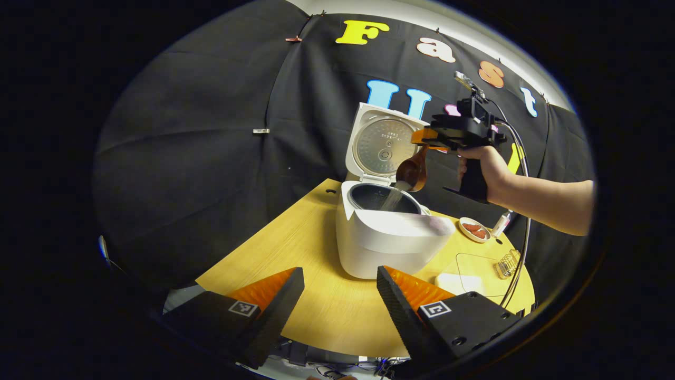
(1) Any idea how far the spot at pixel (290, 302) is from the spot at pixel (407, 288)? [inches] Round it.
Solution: They're about 4 inches apart.
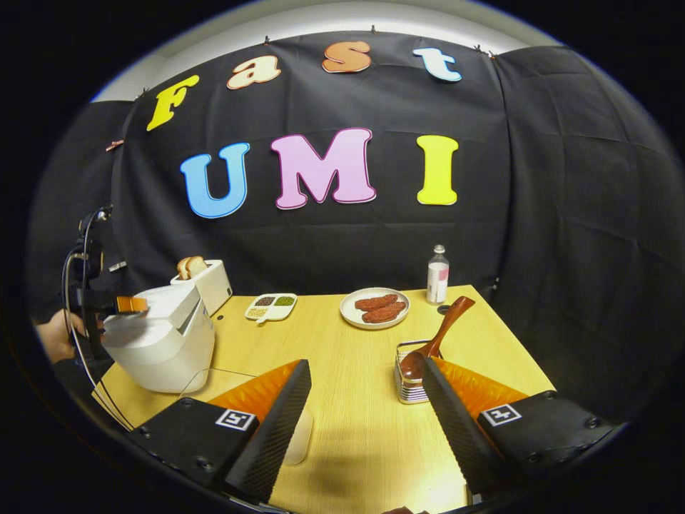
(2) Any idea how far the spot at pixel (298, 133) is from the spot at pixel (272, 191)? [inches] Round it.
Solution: They're about 10 inches apart.
